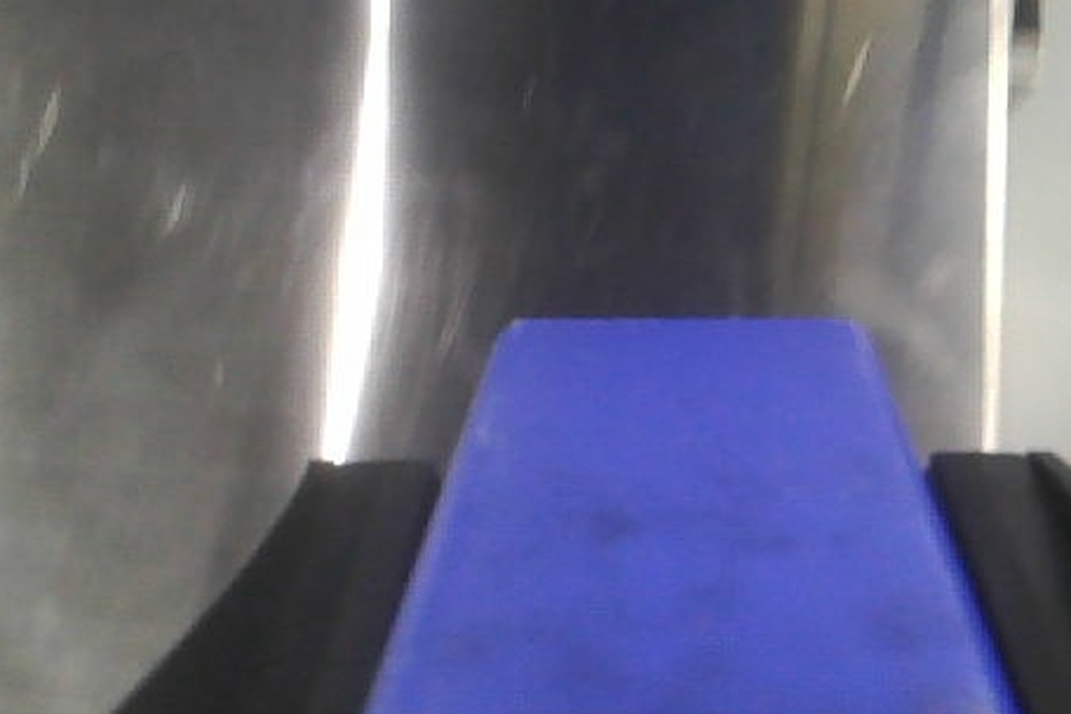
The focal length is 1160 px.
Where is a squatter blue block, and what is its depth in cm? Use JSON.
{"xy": [691, 609], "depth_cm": 8.1}
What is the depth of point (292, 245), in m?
0.255
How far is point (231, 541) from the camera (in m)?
0.233
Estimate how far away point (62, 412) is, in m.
0.241
